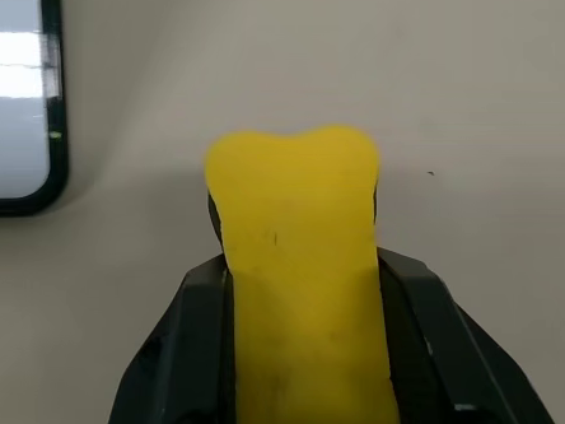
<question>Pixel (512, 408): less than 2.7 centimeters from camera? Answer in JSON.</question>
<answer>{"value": false}</answer>
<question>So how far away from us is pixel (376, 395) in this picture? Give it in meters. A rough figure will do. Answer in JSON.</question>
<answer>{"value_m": 0.08}</answer>
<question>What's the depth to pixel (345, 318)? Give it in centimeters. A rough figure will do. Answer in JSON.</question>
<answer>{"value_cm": 8}</answer>
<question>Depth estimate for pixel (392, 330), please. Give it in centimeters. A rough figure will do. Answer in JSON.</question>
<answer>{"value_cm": 8}</answer>
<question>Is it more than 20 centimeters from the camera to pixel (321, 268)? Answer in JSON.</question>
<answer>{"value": false}</answer>
